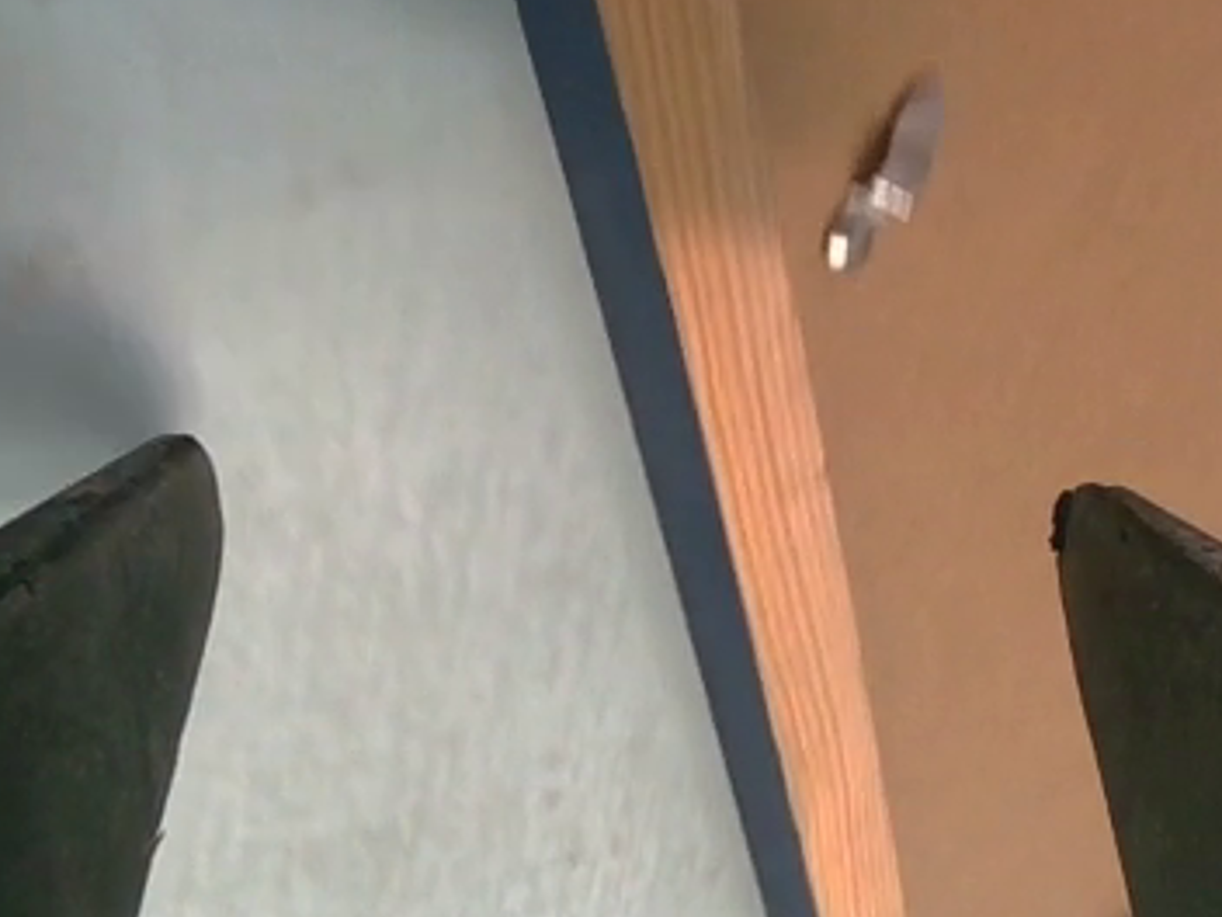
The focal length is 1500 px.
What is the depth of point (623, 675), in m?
0.204
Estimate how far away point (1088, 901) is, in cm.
28.4
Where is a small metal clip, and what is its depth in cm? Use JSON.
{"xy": [886, 171], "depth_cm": 17.6}
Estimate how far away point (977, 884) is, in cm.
26.1
